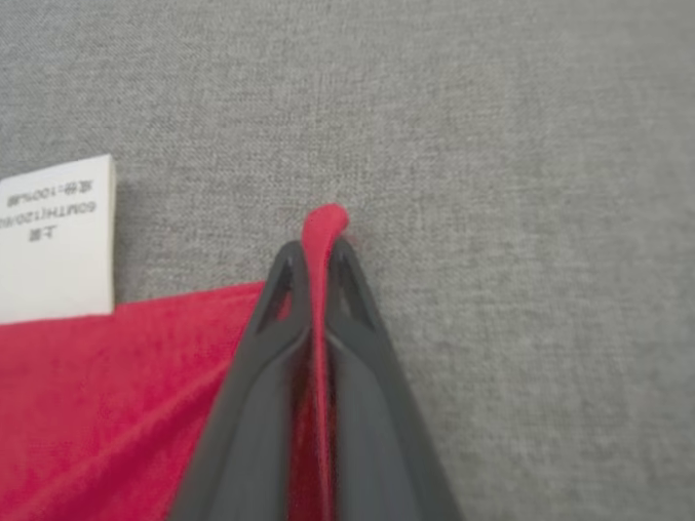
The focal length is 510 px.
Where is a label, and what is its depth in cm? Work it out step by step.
Position in the image: (47, 240)
Edge pixels: (43, 168), (43, 319)
Size in the image = 319 - 168 = 151 px
Actual size: about 3.0 cm
Distance = focal length * actual size / size in the image = 510 * 3.0 / 151 = 10.1 cm
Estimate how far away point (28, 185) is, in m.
0.101
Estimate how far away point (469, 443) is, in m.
0.070
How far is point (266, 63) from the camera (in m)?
0.120
